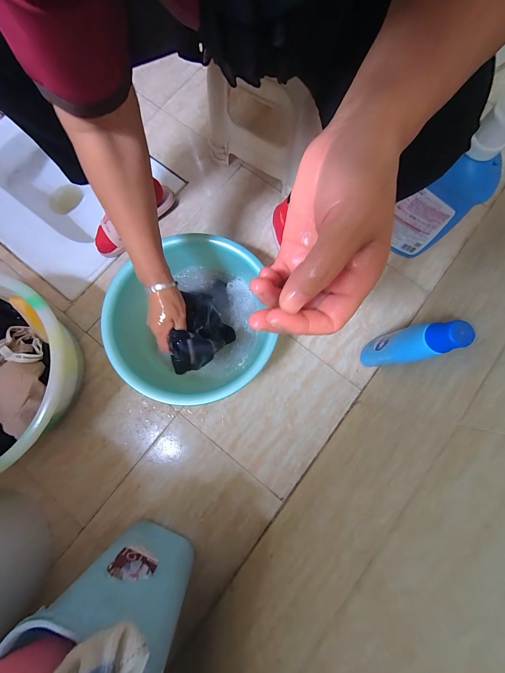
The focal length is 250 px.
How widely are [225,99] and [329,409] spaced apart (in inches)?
27.89

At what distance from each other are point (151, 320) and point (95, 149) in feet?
0.738

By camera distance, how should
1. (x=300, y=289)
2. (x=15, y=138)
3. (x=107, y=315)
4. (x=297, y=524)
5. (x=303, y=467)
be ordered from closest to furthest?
(x=300, y=289) → (x=297, y=524) → (x=107, y=315) → (x=303, y=467) → (x=15, y=138)

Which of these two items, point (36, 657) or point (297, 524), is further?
point (297, 524)

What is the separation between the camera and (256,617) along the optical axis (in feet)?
1.216

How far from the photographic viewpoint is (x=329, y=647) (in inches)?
9.79

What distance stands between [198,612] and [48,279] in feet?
2.620

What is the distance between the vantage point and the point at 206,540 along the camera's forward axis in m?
0.514

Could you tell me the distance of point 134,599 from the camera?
34.1 cm

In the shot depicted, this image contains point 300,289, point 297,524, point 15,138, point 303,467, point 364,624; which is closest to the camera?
point 300,289

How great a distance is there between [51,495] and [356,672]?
0.628 m

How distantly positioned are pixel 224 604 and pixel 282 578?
0.185 m

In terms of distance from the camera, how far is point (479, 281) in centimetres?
46.4

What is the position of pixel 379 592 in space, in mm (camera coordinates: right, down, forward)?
(122, 248, 241)

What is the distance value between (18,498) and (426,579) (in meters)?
0.731

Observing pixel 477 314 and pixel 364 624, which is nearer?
pixel 364 624

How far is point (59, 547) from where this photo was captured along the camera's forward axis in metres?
0.514

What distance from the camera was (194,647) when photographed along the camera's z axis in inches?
17.02

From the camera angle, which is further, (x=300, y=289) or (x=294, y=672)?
(x=294, y=672)

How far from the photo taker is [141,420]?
574 millimetres

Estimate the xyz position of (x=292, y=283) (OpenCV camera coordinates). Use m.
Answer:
(0.023, -0.030, 0.142)

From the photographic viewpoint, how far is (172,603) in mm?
367

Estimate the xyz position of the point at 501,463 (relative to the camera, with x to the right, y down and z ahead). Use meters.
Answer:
(0.220, 0.112, 0.220)
